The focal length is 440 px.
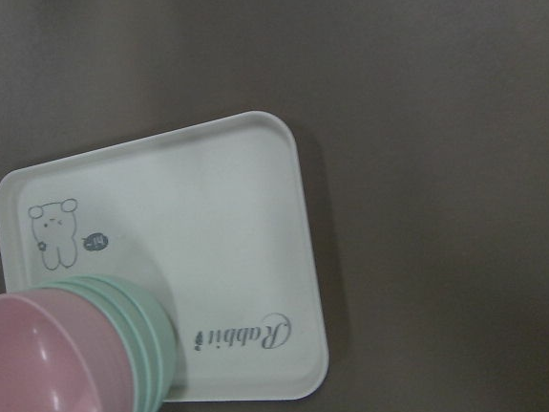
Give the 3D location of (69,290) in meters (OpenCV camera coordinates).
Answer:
(-0.157, 0.064, 0.338)

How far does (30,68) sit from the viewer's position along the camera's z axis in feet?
1.400

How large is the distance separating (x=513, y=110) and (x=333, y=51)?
0.132 m

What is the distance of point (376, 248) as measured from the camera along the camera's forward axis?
327 mm

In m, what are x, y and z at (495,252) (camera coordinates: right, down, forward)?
(0.150, 0.032, 0.301)

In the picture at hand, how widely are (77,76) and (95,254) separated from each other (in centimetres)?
16.7

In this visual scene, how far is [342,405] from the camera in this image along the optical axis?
0.341 meters

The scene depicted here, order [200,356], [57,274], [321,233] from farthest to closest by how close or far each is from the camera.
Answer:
[57,274] → [200,356] → [321,233]

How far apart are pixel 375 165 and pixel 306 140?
0.056 meters

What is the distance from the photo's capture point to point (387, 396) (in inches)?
12.97

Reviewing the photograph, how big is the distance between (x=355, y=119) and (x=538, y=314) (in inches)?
7.14

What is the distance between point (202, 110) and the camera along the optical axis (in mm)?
369

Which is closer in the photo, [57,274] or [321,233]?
[321,233]

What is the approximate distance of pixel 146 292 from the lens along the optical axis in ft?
1.266

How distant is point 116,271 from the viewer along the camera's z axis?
1.321ft

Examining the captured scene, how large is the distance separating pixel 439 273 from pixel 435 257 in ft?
0.038

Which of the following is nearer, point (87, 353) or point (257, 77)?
point (87, 353)

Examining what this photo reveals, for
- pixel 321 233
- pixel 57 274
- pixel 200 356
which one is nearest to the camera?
pixel 321 233

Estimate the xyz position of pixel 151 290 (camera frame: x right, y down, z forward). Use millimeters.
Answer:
(-109, 74, 392)

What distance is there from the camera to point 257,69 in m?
0.351

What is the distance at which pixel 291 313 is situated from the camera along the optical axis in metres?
0.351

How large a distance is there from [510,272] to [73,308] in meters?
0.306

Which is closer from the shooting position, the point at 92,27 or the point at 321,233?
the point at 321,233
